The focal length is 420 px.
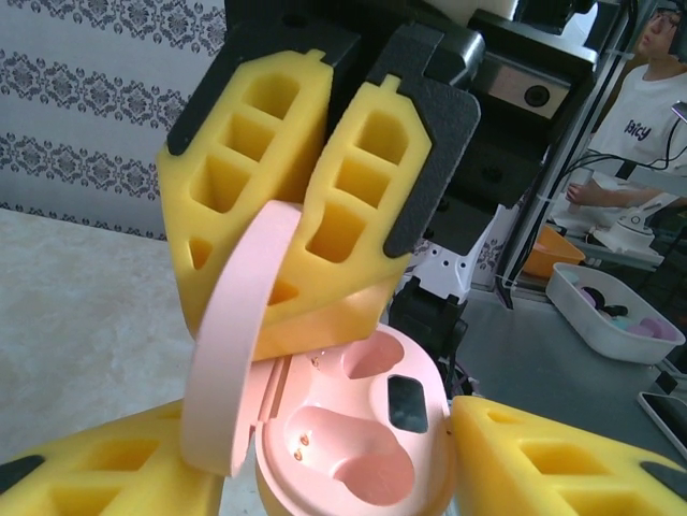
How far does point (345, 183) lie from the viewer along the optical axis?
90mm

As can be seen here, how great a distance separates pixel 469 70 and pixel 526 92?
1.03 inches

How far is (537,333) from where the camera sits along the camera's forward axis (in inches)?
29.83

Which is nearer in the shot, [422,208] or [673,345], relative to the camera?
[422,208]

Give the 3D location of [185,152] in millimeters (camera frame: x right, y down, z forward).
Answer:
(-32, -23, 88)

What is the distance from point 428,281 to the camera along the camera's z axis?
1.572ft

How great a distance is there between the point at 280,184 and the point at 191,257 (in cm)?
2.3

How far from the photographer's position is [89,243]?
2.210 feet

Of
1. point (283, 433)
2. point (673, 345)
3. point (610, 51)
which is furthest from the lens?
point (673, 345)

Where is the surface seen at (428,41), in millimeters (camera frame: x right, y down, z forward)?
(21, -49, 94)

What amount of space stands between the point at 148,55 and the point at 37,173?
1.003 feet

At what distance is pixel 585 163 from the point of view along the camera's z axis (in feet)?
2.39

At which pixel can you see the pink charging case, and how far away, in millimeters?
(333, 415), 84 millimeters

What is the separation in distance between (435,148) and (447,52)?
25mm

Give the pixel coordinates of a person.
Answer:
(651, 118)

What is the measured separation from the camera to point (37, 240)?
0.65m

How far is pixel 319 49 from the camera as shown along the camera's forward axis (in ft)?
0.32

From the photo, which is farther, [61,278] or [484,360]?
[484,360]

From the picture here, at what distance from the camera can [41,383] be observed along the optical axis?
431 millimetres
